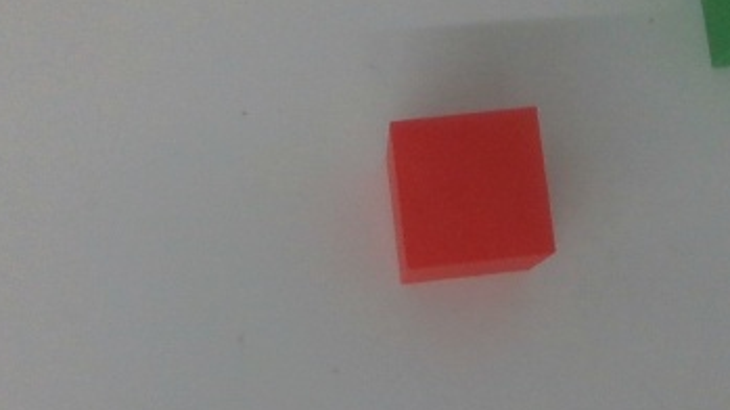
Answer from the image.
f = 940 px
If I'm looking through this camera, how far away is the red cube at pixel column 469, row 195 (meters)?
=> 0.304 meters
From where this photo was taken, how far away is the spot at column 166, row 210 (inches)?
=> 14.2 inches
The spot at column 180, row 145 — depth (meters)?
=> 0.366 meters
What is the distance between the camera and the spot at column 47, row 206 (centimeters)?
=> 36.2 centimeters
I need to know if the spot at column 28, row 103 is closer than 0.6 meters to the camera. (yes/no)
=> Yes
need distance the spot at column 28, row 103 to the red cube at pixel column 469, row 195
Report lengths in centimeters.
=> 17.7 centimeters
